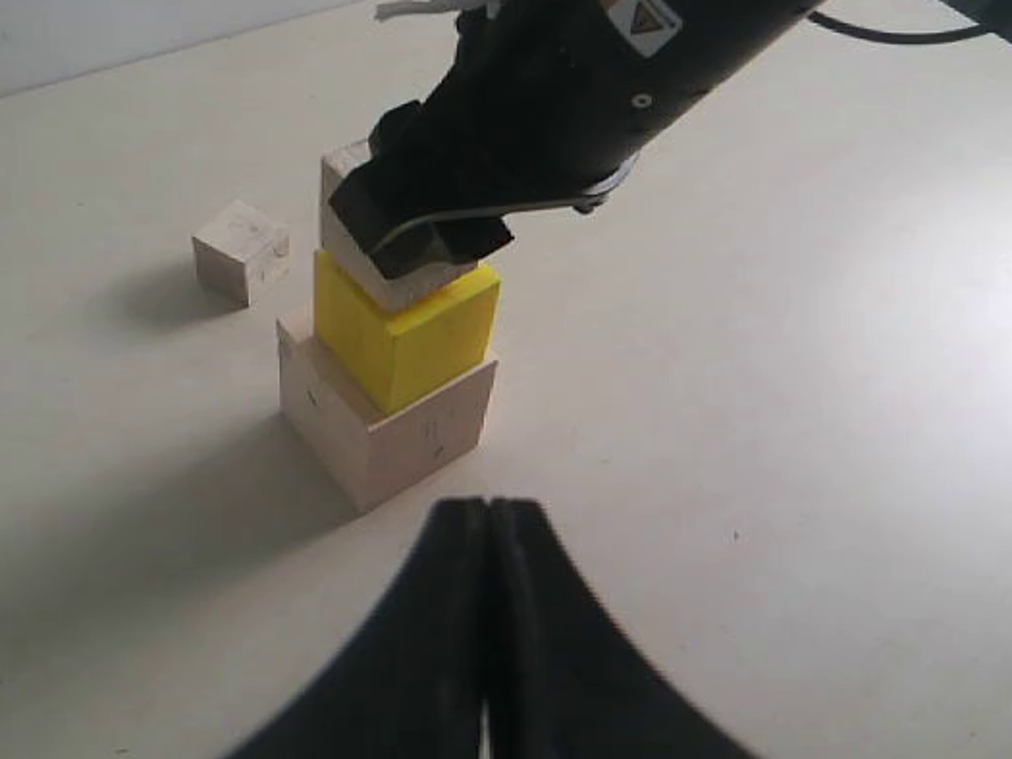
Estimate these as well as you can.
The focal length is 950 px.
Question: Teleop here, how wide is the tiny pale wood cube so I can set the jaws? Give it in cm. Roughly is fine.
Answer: 5

